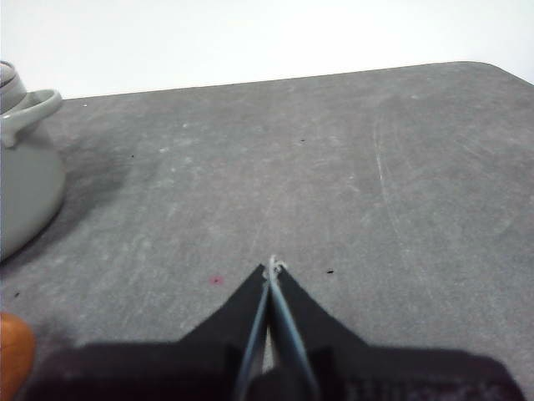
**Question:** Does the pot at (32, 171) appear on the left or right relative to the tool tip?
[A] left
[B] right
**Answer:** [A]

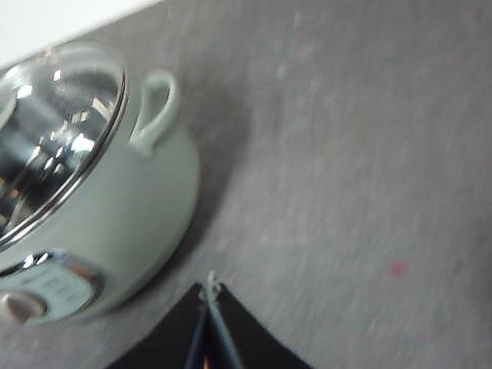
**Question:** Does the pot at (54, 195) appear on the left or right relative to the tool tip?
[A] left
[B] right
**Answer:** [A]

